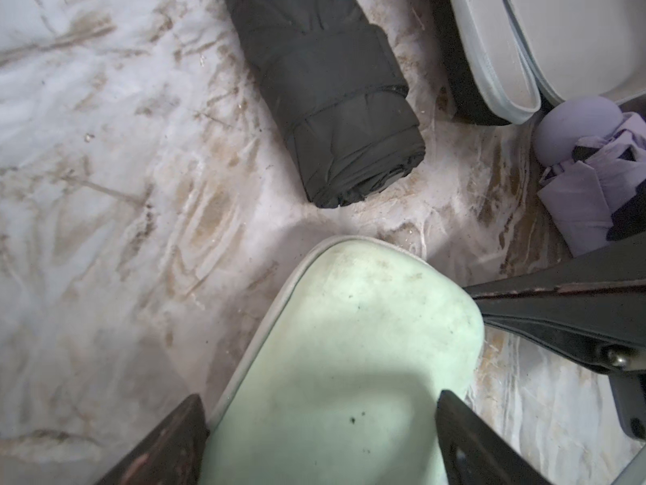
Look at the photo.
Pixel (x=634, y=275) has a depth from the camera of 10.0cm.
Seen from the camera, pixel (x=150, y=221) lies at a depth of 12.1cm.
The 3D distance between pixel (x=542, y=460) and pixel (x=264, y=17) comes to 26.6cm.
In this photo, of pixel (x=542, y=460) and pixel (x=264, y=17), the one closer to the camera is pixel (x=264, y=17).
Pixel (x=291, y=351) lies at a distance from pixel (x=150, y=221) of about 8.5cm.
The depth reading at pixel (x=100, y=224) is 11.6cm.
